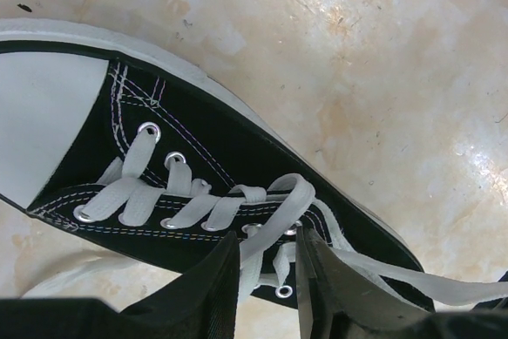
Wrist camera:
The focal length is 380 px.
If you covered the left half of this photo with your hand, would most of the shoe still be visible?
No
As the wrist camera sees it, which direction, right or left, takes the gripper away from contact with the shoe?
Right
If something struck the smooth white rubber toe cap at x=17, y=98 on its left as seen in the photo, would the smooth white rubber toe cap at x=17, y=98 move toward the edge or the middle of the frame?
The middle
